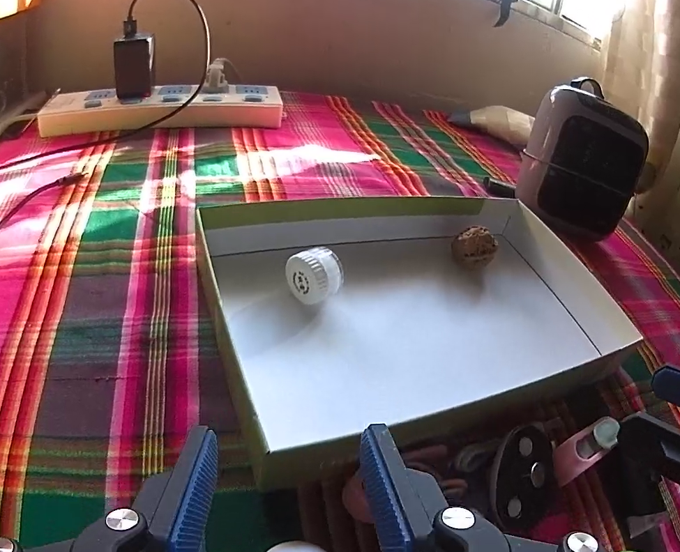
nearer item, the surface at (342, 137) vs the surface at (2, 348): surface at (2, 348)
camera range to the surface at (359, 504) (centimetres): 14
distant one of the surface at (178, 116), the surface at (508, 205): surface at (178, 116)
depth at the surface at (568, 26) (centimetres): 57
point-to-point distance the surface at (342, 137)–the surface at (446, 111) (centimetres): 30
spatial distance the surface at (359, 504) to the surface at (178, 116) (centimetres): 38
